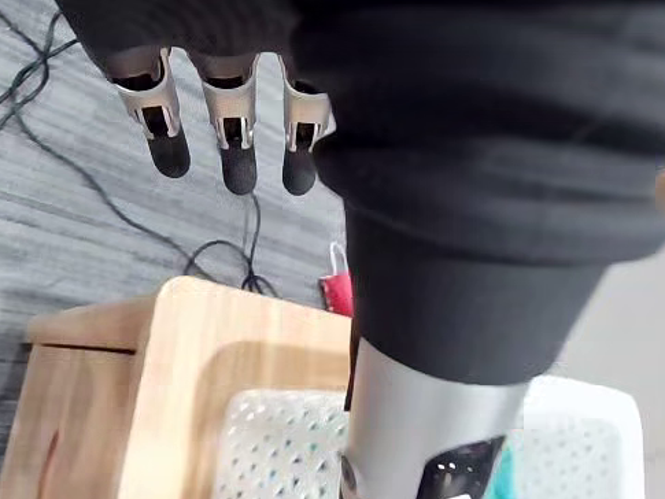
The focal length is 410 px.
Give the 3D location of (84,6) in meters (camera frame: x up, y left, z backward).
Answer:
(0.044, 0.045, -0.073)

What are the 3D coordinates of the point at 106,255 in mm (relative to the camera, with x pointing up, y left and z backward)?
(-9, 335, -596)

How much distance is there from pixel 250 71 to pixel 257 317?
144 millimetres

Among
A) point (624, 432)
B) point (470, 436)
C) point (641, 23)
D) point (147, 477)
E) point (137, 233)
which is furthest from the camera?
point (137, 233)

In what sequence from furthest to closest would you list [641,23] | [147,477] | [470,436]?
[147,477] > [470,436] > [641,23]

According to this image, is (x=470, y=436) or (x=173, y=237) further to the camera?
(x=173, y=237)

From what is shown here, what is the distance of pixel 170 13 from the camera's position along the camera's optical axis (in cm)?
7.2

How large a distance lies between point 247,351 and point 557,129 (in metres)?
0.203

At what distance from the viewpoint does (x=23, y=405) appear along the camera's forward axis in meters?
0.414

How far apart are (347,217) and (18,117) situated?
663 millimetres

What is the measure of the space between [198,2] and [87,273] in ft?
1.999

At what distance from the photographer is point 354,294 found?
0.236ft

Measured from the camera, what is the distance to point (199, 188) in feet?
2.361

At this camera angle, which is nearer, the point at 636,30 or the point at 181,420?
the point at 636,30

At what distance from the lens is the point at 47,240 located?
545 millimetres

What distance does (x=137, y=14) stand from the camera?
0.240 ft

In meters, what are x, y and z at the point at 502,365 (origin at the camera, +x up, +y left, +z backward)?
(-0.017, -0.025, -0.062)

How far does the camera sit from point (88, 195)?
1.933 ft

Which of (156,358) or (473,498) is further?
(156,358)

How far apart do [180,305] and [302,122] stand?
0.375ft

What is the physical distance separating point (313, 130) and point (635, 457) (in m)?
0.297

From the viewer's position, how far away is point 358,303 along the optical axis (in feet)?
0.230

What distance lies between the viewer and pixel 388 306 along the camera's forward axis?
63mm
